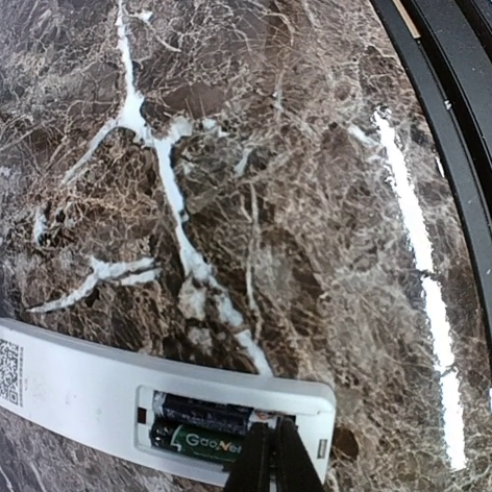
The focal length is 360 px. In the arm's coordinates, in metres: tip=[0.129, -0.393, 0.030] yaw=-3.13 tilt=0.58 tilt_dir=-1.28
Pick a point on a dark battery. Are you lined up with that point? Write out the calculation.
Dark battery: at (227, 418)
Spot straight below the gripper: (274, 430)
Gap right in the image: about -0.015 m
Gap up in the image: about 0.002 m
Image right, in the arm's axes = (cos(yaw), sin(yaw)) = (cos(-3.13), sin(-3.13)) = (-1.000, -0.012)
Image up, in the arm's axes = (-sin(yaw), cos(yaw)) = (0.012, -1.000)
Move = gap right * image right + gap up * image up = -0.015 * (-1.000, -0.012) + 0.002 * (0.012, -1.000) = (0.015, -0.002) m
Target = tip + move = (0.129, -0.393) + (0.015, -0.002) = (0.144, -0.395) m
Length of the move = sqrt(0.015^2 + (-0.002)^2) = 0.015 m
Lined up (within 0.02 m)? 0.015 < 0.02, so yes
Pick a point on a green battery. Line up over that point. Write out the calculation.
Green battery: at (195, 442)
Spot straight below the gripper: (274, 430)
Gap right in the image: about -0.026 m
Gap up in the image: about -0.007 m
Image right, in the arm's axes = (cos(yaw), sin(yaw)) = (cos(-3.13), sin(-3.13)) = (-1.000, -0.012)
Image up, in the arm's axes = (-sin(yaw), cos(yaw)) = (0.012, -1.000)
Move = gap right * image right + gap up * image up = -0.026 * (-1.000, -0.012) + (-0.007) * (0.012, -1.000) = (0.026, 0.007) m
Target = tip + move = (0.129, -0.393) + (0.026, 0.007) = (0.155, -0.386) m
Length of the move = sqrt(0.026^2 + 0.007^2) = 0.027 m
Lined up before the move (within 0.02 m)? 0.027 >= 0.02, so no
